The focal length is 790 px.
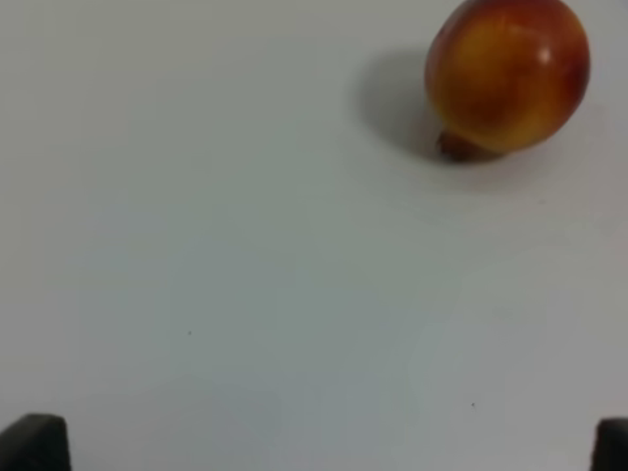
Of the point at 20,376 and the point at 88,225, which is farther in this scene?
the point at 88,225

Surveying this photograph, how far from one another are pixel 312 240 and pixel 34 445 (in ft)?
0.935

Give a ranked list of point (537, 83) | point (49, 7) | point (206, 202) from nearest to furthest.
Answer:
point (537, 83) → point (206, 202) → point (49, 7)

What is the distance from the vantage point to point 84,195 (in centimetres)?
40.0

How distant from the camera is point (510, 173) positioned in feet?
1.372

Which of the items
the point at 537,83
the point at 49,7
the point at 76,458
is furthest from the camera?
the point at 49,7

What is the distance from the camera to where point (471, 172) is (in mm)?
418

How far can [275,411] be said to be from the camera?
34.4cm

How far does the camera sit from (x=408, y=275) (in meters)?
0.383

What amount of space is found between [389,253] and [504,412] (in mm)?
93

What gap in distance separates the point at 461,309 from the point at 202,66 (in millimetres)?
199

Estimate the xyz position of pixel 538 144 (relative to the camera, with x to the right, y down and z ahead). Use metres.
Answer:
(0.112, -0.045, 0.401)

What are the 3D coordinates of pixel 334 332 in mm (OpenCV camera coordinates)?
(9, 45, 365)

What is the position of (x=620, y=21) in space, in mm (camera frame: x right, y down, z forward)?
(180, -125, 479)

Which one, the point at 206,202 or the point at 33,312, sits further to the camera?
the point at 206,202

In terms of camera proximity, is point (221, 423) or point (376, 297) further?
point (376, 297)

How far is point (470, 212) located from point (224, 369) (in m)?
0.148

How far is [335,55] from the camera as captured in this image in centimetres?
45.7

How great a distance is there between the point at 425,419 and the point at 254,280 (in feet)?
0.337

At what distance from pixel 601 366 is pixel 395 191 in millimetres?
130

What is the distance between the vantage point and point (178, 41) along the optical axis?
0.458m

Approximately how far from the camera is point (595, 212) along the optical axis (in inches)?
16.01

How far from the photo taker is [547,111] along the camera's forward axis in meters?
0.377
